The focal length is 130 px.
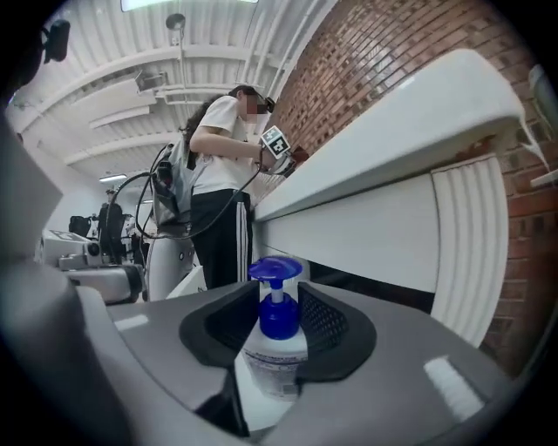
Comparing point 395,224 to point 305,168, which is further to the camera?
point 305,168

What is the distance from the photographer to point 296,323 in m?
0.098

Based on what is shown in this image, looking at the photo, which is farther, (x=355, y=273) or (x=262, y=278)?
(x=355, y=273)

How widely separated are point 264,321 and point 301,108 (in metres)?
1.421

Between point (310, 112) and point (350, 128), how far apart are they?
110.6 cm

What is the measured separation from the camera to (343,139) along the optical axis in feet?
0.342

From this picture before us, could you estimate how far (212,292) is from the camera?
0.080m

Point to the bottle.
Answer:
[274, 354]

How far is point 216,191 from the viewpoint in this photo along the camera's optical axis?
1.124 feet

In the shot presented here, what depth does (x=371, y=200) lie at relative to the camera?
0.115 m

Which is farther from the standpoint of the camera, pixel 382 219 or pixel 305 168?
pixel 305 168

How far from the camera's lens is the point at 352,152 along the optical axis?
0.098m

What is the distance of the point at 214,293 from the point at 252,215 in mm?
394

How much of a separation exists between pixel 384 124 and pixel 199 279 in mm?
327

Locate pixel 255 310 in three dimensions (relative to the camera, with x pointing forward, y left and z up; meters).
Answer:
(0.102, 0.022, -0.078)

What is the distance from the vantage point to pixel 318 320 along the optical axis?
77 millimetres

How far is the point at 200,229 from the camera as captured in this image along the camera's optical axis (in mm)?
336

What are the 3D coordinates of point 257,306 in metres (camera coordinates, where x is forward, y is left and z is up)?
(0.105, 0.020, -0.075)
